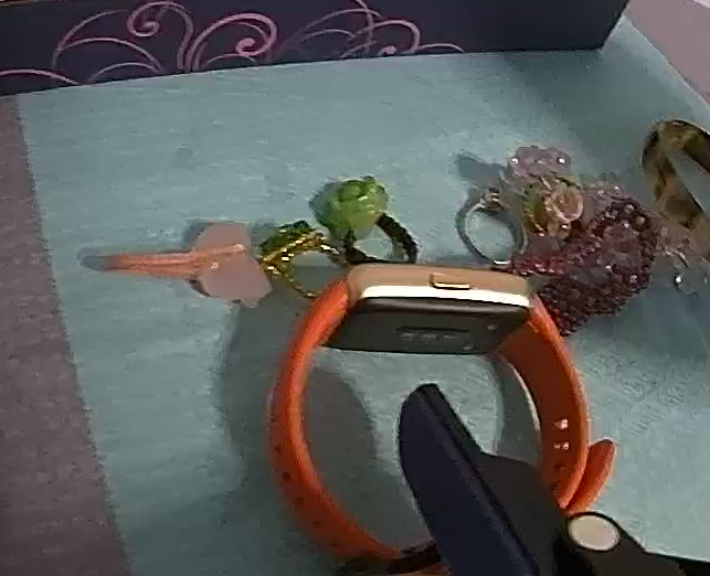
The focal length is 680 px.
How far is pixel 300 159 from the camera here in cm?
17.1

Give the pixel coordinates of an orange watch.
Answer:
[426, 377]

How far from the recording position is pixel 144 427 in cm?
12.4

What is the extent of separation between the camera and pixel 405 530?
0.130m

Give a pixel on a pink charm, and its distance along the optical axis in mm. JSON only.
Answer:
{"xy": [228, 262], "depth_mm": 140}

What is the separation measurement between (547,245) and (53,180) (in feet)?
0.413

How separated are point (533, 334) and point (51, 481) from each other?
0.101 meters

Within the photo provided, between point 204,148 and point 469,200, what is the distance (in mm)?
72

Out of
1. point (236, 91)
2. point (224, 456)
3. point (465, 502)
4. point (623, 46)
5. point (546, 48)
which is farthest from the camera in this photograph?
point (623, 46)

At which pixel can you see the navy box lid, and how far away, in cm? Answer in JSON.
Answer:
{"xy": [172, 46], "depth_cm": 16.4}

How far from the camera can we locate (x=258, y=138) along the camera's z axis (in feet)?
0.559

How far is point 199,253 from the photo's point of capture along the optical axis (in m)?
0.138

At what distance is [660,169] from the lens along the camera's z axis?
196mm

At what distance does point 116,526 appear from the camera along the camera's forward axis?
11.3cm

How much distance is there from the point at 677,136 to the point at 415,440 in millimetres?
171

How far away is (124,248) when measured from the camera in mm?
143

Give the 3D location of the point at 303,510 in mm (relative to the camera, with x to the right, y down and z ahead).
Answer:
(-8, 40, 118)

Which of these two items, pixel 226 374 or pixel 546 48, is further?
pixel 546 48

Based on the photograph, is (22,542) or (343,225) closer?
(22,542)

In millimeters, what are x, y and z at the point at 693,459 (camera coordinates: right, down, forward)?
(92, 46, 160)
